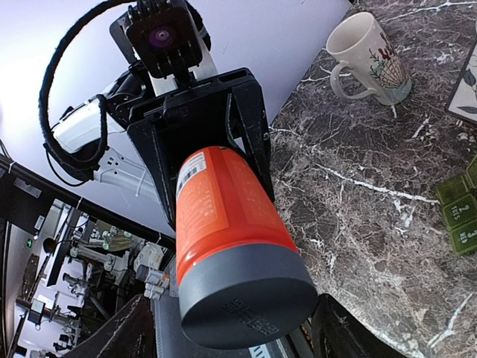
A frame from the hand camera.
- Taking the top-left corner as the origin, which would have the minimum y pixel coordinate, the orange bottle at pixel x=247, y=291 or the mug?
- the mug
- Would a robot be mistaken if it reported that the mug appears right of the orange bottle at pixel x=247, y=291 in the camera image?
- no
- If a rail moved the gripper sideways until it reached the mug, would it carry the gripper right or left in the camera image?
- right
- If the rule is 'grab the mug unless it is farther from the camera than the orange bottle at pixel x=247, y=291', should the mug be grabbed?
- no
- If you set aside whichever of the mug and the orange bottle at pixel x=247, y=291 is farther from the camera, is the orange bottle at pixel x=247, y=291 what remains?
- yes
